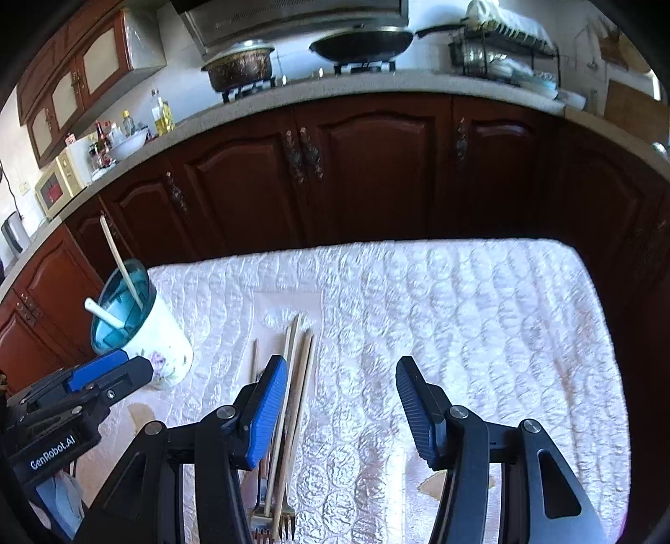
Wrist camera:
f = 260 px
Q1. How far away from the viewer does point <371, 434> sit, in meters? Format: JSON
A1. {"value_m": 0.222}

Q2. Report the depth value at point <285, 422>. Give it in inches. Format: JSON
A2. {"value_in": 9.5}

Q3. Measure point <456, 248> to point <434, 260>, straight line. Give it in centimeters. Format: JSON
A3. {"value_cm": 3.8}

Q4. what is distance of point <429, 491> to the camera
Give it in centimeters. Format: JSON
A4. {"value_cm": 17.1}

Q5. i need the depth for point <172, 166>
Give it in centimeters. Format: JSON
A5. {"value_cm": 58.3}

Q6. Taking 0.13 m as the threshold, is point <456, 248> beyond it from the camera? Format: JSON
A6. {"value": true}

